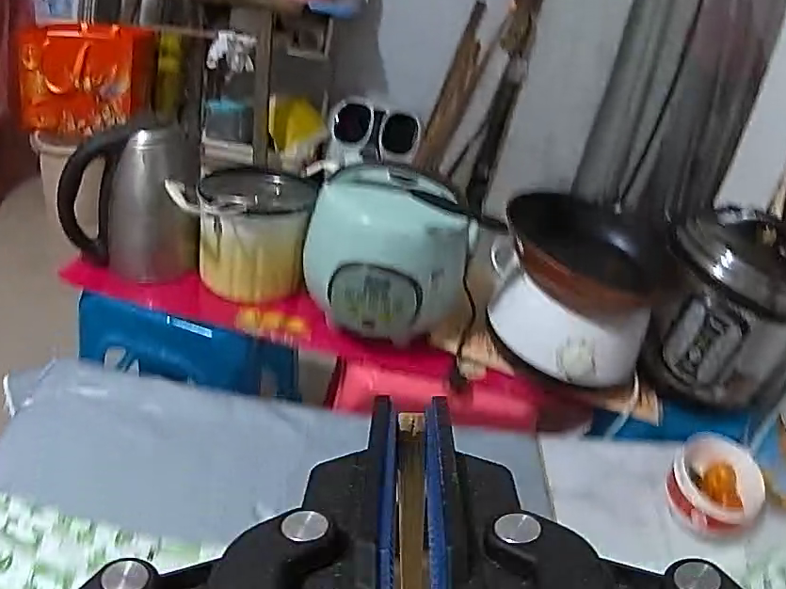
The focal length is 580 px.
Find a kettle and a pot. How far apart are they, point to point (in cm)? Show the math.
Kettle: pixel (125, 210), depth ≈ 71.4 cm
Pot: pixel (255, 232), depth ≈ 71.8 cm
Difference in the image plane ≈ 19.1 cm
Depth difference = 71.8 − 71.4 = 0.4 cm
Straight-line distance = √(difference in the image plane² + depth difference²) = √(19.1² + 0.4²) = 19.1 cm
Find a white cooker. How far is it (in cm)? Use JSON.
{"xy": [566, 338], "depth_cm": 69.7}
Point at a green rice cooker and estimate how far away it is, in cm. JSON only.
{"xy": [386, 264], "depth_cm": 67.7}
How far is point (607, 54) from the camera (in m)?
1.848
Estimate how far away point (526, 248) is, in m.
0.679
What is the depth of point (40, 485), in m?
0.433
